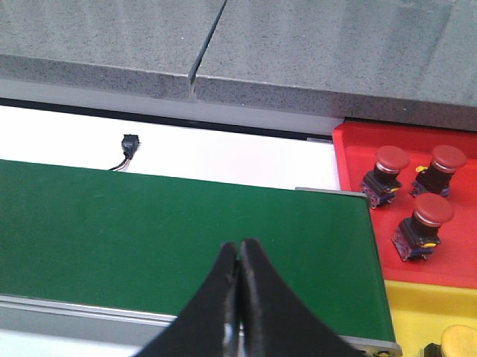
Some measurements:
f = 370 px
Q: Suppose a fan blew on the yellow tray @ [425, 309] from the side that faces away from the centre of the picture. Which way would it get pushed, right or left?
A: left
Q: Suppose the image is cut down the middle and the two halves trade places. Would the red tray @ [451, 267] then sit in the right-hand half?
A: no
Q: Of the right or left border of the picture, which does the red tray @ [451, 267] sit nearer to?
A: right
